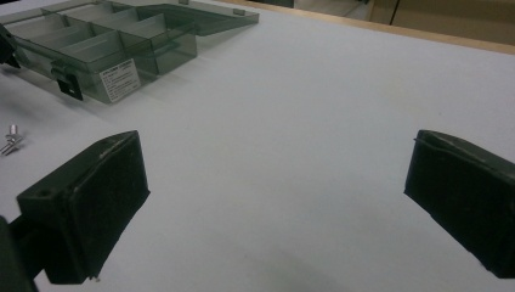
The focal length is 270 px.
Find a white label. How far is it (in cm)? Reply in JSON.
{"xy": [120, 78], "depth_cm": 23.5}
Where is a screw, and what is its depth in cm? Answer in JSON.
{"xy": [13, 136], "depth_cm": 20.6}
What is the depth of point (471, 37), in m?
1.235
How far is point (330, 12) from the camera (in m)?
2.762
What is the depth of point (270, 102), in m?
0.245
